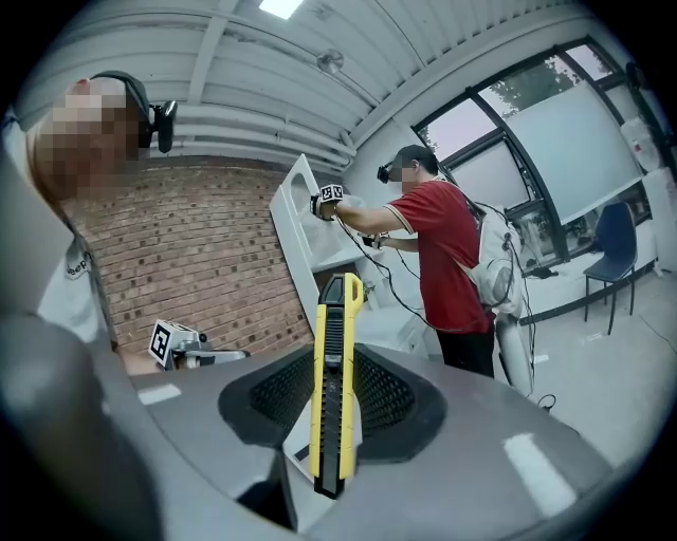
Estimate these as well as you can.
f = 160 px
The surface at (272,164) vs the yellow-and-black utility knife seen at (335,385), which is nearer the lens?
yellow-and-black utility knife seen at (335,385)
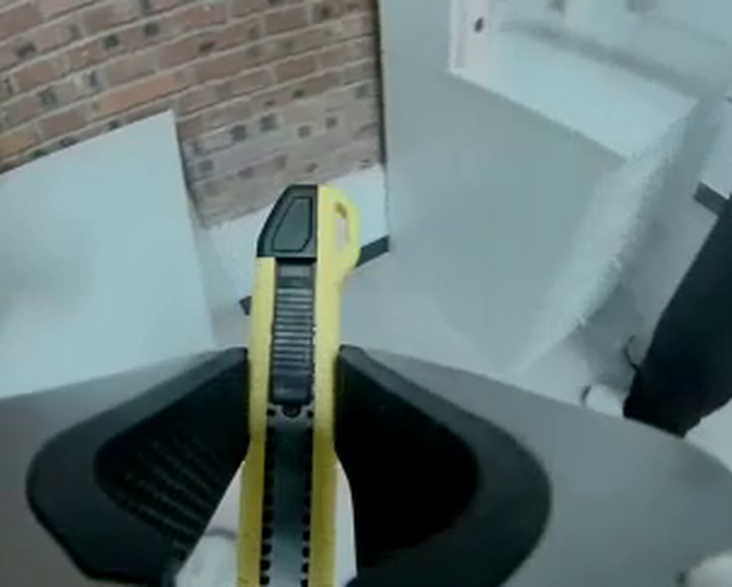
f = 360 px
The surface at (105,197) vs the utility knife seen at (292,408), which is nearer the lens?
utility knife seen at (292,408)
